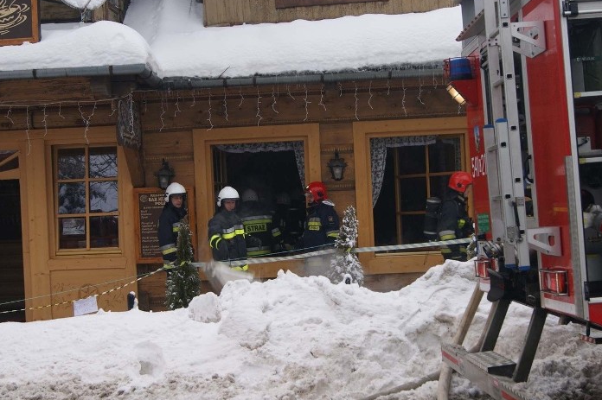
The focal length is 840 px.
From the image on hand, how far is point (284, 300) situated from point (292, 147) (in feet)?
15.6

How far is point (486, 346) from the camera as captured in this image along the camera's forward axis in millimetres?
5707

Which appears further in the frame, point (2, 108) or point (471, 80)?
point (2, 108)

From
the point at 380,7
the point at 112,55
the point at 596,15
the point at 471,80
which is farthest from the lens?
the point at 380,7

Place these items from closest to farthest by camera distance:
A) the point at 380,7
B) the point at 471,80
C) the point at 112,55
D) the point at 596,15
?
the point at 596,15
the point at 471,80
the point at 112,55
the point at 380,7

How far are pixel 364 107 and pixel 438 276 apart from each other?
4.37m

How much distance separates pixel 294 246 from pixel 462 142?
2994mm

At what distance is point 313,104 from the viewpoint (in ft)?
38.4

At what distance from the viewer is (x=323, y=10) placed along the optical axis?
1216 cm

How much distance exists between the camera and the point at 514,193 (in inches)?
195

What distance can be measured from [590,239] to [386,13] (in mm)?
7815

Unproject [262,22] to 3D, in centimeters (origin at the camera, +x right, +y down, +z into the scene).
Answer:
(-56, -257, 1218)

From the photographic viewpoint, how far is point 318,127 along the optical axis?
11.6 m

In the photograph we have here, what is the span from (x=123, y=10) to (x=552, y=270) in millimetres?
9727

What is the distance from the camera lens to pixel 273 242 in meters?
12.2

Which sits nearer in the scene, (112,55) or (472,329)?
(472,329)

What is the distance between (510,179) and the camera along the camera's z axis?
494cm

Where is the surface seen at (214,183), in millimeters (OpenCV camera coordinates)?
(-1226, -234, 11893)

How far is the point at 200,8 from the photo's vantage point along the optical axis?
12.8 m

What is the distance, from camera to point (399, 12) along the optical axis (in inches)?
475

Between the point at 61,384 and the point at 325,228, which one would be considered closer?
the point at 61,384

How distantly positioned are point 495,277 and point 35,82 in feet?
24.0

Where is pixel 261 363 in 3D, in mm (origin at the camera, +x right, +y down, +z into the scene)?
(-311, 1293, 6578)
